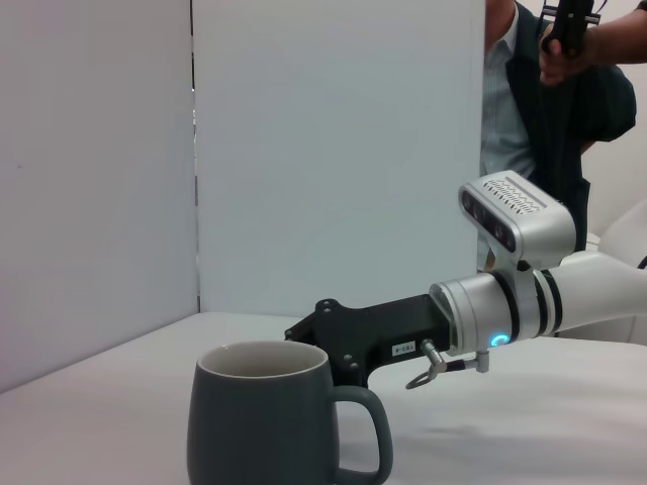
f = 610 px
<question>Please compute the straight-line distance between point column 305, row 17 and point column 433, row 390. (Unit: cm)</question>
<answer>Somewhere around 48.7 centimetres.</answer>
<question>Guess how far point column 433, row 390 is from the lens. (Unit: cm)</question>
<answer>The camera is 57.5 centimetres from point column 433, row 390.</answer>
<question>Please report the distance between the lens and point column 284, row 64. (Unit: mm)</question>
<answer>Approximately 802 millimetres.</answer>
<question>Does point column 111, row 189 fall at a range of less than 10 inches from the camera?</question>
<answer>nope</answer>
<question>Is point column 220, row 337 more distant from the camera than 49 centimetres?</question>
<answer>yep</answer>
